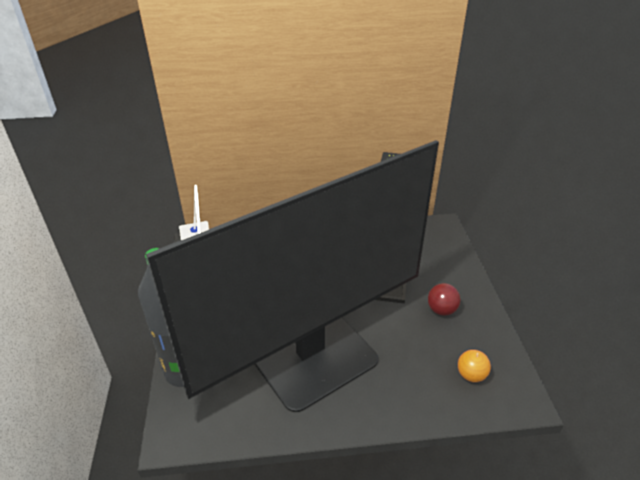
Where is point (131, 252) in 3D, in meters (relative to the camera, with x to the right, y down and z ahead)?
(-0.808, 0.054, 2.271)

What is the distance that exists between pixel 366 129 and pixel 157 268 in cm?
92.8

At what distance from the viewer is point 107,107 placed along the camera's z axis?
10.950 feet

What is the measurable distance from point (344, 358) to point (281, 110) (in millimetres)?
710

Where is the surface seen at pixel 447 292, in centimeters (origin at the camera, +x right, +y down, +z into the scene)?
(27.5, 11.3, 114.3)

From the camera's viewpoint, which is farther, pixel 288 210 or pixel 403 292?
pixel 403 292

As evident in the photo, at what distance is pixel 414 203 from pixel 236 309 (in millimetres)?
384

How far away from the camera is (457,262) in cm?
131.8

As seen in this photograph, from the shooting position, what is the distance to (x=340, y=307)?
3.391 feet

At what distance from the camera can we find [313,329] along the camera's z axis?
3.350 ft

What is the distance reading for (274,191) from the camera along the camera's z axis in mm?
1606

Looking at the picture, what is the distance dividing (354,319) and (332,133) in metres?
0.580

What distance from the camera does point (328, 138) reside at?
1510mm

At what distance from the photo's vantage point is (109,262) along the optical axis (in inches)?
87.52

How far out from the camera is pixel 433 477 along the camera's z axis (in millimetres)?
1514

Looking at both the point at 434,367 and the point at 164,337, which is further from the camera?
the point at 434,367

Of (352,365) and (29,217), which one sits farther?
(29,217)
